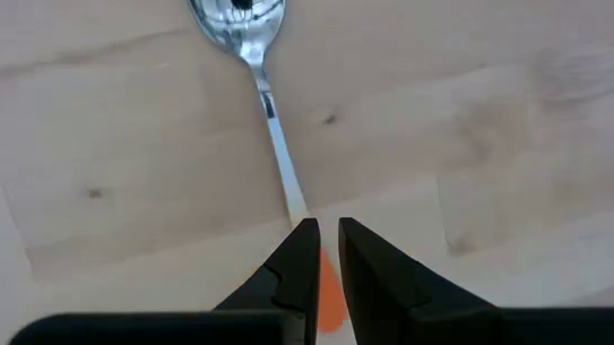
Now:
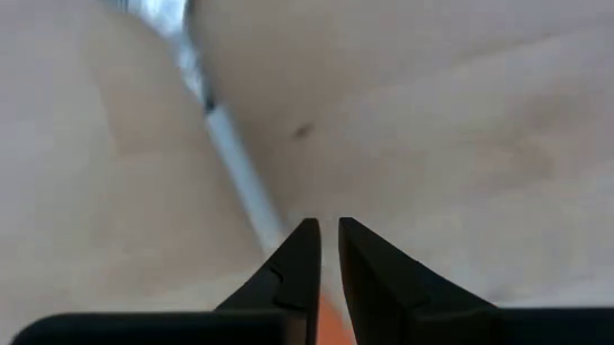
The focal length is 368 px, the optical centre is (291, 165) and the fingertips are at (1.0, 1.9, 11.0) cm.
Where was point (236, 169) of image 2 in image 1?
[282, 154]
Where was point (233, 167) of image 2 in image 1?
[280, 153]
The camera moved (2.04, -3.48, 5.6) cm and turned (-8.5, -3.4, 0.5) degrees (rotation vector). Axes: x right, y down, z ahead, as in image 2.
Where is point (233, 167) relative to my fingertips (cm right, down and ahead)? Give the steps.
Match in image 1: (280, 153)
Lens distortion: small
Corrected for the turn = (280, 153) rotated by (8.5, 3.4, -0.5) degrees = (302, 98)
Parallax in x = 302 - 233 = 69 px
Pixels from centre = 302 - 291 = 11 px
Depth = (focal length * move right - pixels from centre * move ahead) / parallax = (368 * 2.04 - 11 * 5.6) / 69 = (750.72 - 61.6) / 69 = 689.12 / 69 = 10.0 cm
Right of the camera = (x - centre x) * depth / focal length = (233 - 291) * 10.0 / 368 = -1.6 cm
Down from the camera = (y - centre y) * depth / focal length = (167 - 165) * 10.0 / 368 = 0.1 cm
Offset = (right, down, depth) - fingertips = (-1.6, 0.1, 10.0) - (1.0, 1.9, 11.0) = (-2.6, -1.8, -1.0) cm
Would closing now pinch that exact spot? no
